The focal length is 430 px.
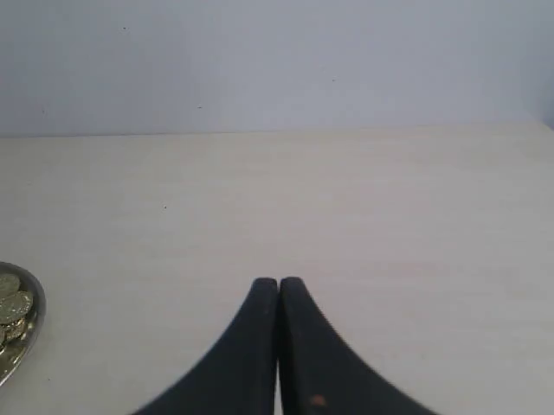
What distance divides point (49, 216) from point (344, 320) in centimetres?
34.9

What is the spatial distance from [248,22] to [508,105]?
16.09 inches

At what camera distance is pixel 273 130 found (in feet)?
2.192

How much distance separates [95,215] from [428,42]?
487mm

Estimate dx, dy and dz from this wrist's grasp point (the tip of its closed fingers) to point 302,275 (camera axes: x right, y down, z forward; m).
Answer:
(0.023, 0.044, 0.271)

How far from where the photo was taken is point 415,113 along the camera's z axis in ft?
2.157

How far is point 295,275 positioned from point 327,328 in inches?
12.08

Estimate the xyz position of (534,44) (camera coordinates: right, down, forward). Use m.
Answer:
(0.360, -0.205, 0.599)

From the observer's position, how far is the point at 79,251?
16.99 inches

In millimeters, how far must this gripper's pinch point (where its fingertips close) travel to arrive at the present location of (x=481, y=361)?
255

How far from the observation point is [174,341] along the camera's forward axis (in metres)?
0.333

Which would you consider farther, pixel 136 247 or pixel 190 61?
pixel 190 61

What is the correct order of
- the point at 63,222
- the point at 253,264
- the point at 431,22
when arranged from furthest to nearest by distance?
the point at 431,22 > the point at 63,222 > the point at 253,264

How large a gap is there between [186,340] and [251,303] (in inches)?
10.22

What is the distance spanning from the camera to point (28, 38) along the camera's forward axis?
23.10 inches

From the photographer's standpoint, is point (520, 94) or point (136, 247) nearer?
point (136, 247)

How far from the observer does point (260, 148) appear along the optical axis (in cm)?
61.7

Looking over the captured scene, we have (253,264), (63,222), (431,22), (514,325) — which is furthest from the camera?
(431,22)

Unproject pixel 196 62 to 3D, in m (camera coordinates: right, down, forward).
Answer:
(-0.112, -0.183, 0.607)

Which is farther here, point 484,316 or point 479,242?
point 479,242

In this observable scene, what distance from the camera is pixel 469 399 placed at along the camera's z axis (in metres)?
0.287

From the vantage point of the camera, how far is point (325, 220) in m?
0.461

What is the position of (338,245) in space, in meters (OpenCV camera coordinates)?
(0.063, 0.054, 0.426)

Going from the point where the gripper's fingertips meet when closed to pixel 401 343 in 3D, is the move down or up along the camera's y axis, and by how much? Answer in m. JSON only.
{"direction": "down", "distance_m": 0.082}

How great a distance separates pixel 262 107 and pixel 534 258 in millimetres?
406

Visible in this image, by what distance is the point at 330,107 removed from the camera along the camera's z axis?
64.9cm

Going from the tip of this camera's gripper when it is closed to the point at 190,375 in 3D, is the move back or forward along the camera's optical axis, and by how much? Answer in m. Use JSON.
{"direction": "back", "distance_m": 0.049}
